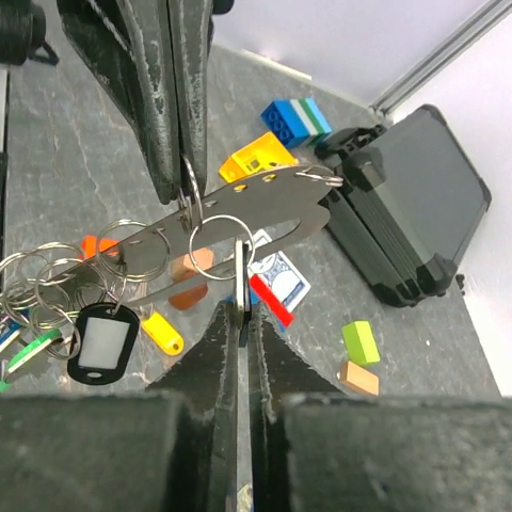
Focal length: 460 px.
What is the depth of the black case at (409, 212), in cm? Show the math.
Real size ≈ 20.9 cm
Edges: (365, 140), (452, 280)
Size in pixels = √((452 − 365)² + (280 − 140)²) = 165 px
Distance from the camera = focal length × real size ÷ size in pixels = 460 × 20.9 ÷ 165 = 58.3 cm
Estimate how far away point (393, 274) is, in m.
0.599
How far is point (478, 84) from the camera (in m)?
0.828
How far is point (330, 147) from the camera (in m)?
0.701
